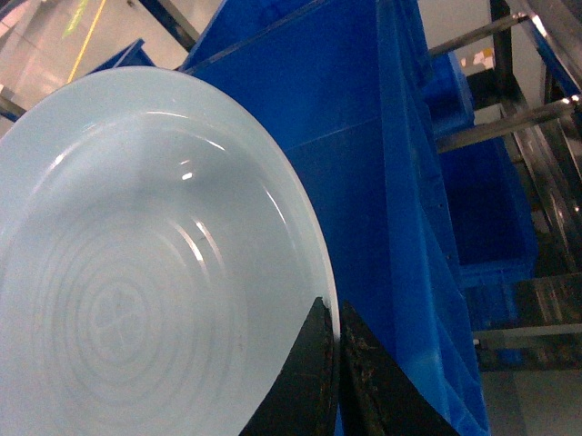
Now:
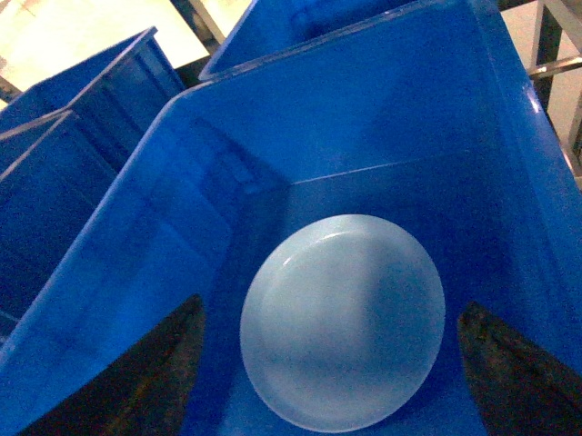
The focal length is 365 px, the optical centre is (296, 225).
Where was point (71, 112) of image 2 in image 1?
hidden
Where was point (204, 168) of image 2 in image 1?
hidden
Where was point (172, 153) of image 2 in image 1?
hidden
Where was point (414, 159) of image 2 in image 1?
[363, 121]
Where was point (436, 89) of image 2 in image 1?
[366, 58]
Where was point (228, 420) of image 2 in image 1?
hidden
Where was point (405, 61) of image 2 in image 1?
[336, 38]
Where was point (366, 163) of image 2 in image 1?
[324, 130]
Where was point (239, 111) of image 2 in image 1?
hidden
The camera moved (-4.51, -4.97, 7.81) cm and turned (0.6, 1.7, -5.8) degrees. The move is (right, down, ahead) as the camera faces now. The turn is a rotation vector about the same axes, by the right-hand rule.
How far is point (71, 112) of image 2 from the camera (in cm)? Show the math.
Match in image 1: hidden, so can't triangulate
Estimated depth ~ 58.4 cm
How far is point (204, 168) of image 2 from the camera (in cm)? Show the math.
Match in image 1: hidden, so can't triangulate
Estimated depth ~ 42.3 cm
